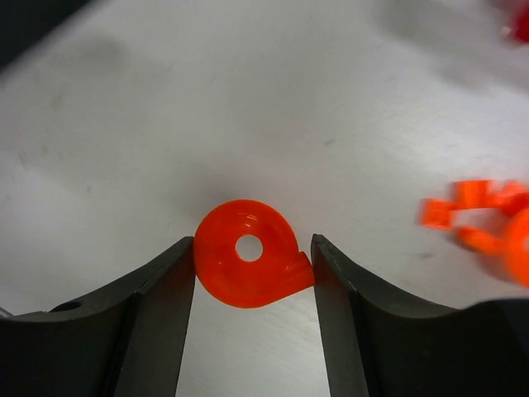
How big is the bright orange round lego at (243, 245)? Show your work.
Physical size ≈ 4.5 cm
Opposite edges: (226, 203), (268, 303)
Size in the image = sqrt((268 - 226)^2 + (303 - 203)^2) = 108 px
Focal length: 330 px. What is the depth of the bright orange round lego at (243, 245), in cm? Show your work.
Distance from the camera = focal length * physical size / size in the image = 330 * 4.5 / 108 = 13.8 cm
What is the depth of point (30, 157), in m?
0.227
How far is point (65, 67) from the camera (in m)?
0.216
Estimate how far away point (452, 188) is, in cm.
18.5
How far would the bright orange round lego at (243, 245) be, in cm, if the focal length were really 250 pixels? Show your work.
Distance from the camera = focal length * physical size / size in the image = 250 * 4.5 / 108 = 10.4 cm
